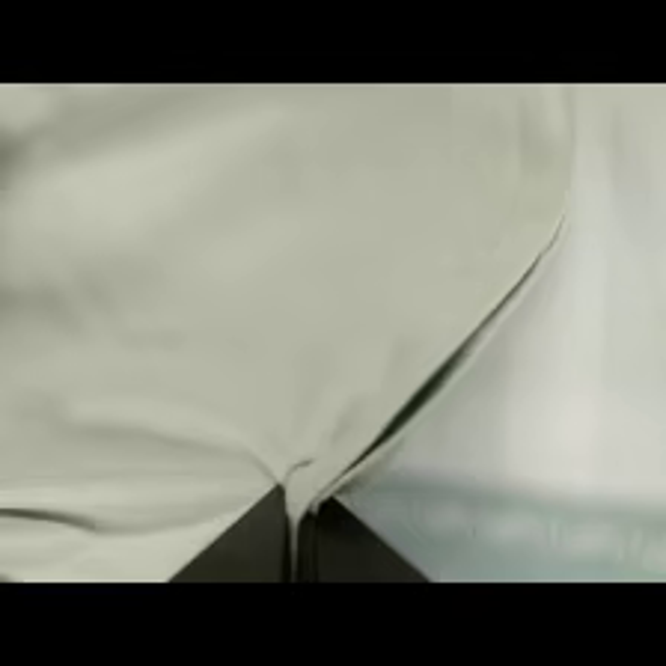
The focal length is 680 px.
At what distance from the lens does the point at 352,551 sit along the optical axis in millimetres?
144

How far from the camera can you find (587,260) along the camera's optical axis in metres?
0.28

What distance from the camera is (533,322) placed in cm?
29.4

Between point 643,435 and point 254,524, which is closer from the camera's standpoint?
point 254,524

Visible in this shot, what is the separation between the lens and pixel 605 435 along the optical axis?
11.37 inches

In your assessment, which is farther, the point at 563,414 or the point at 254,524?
the point at 563,414

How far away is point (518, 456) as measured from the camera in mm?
307

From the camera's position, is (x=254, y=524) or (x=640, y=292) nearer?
(x=254, y=524)

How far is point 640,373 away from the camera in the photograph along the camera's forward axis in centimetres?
27.8

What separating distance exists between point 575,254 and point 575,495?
104mm

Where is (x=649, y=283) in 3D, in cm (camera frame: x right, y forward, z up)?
(14.2, 26.9, 3.4)

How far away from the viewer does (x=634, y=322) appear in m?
0.28

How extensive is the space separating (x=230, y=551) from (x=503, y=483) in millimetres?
201

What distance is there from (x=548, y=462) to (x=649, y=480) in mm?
39

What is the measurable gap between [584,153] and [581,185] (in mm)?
13

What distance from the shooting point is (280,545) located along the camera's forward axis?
6.12 inches

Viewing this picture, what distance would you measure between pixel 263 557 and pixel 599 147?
220 millimetres

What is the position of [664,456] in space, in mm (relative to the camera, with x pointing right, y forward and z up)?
(153, 278, -35)

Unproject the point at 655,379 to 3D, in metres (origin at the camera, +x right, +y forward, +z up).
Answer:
(0.147, 0.275, -0.004)

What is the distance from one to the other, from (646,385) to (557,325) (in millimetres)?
42

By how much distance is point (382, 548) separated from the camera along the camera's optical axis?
14.8 cm
